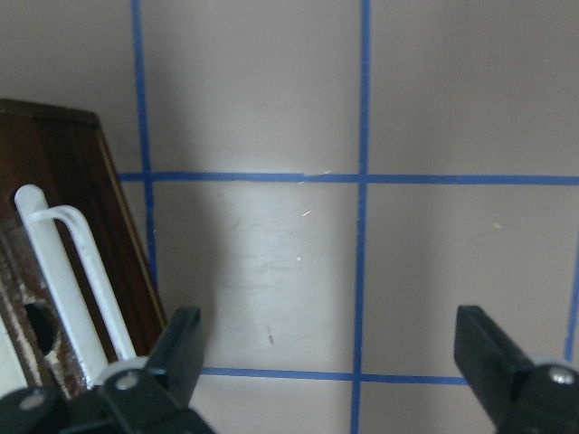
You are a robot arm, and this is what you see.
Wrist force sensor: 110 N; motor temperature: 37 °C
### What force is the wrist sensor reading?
The wrist force sensor reads 110 N.

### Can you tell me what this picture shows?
It shows a scuffed pale surface marked with a grid of blue lines, with a dark brown wooden object with white bar-like parts at the left and two black gripper fingers at the bottom.

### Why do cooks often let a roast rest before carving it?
Resting helps the meat keep more of its juices when it is cut.

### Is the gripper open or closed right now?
The gripper is open, with its two fingers spread apart.

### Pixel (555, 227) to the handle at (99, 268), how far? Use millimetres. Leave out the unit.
451

